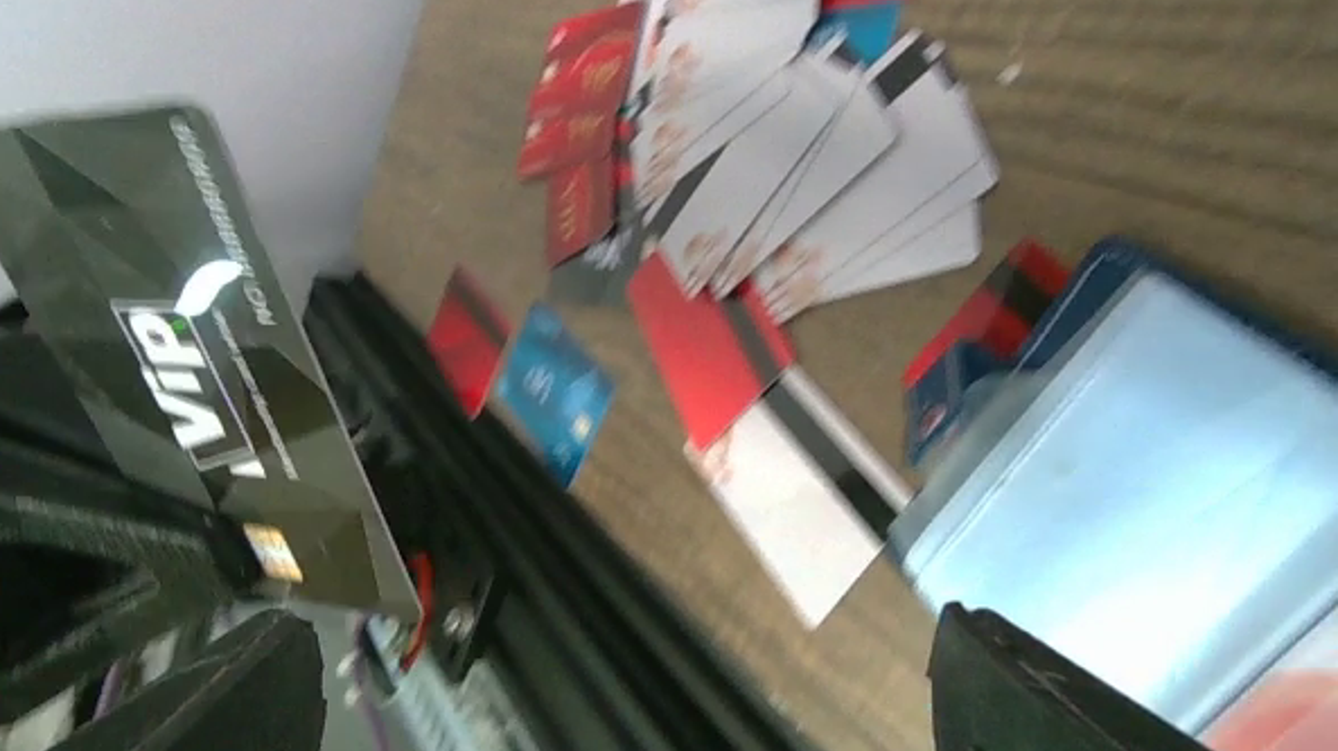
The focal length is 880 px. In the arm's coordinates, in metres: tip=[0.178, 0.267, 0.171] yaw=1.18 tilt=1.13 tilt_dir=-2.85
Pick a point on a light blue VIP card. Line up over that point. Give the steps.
Light blue VIP card: at (553, 386)
Where the gripper would land: (1199, 658)
Offset right in the image ≈ -0.249 m
Offset up in the image ≈ 0.118 m
Image right, in the arm's axes = (cos(yaw), sin(yaw)) = (cos(1.18), sin(1.18)) = (0.381, 0.925)
Image up, in the arm's axes = (-sin(yaw), cos(yaw)) = (-0.925, 0.381)
Move = offset right × image right + offset up × image up = -0.249 × (0.381, 0.925) + 0.118 × (-0.925, 0.381) = (-0.204, -0.185) m
Target = tip + move = (0.178, 0.267) + (-0.204, -0.185) = (-0.026, 0.082) m
Length of the move = √((-0.204)² + (-0.185)²) = 0.275 m
Lined up before the move (within 0.02 m)? 0.275 ≥ 0.02, so no
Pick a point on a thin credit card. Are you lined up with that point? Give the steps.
Thin credit card: at (116, 224)
Where the gripper would land: (1199, 658)
Offset right in the image ≈ -0.047 m
Offset up in the image ≈ 0.056 m
Image right, in the arm's axes = (cos(yaw), sin(yaw)) = (cos(1.18), sin(1.18)) = (0.381, 0.925)
Image up, in the arm's axes = (-sin(yaw), cos(yaw)) = (-0.925, 0.381)
Move = offset right × image right + offset up × image up = -0.047 × (0.381, 0.925) + 0.056 × (-0.925, 0.381) = (-0.070, -0.022) m
Target = tip + move = (0.178, 0.267) + (-0.070, -0.022) = (0.108, 0.245) m
Length of the move = √((-0.070)² + (-0.022)²) = 0.073 m
Lined up (within 0.02 m)? 0.073 ≥ 0.02, so no
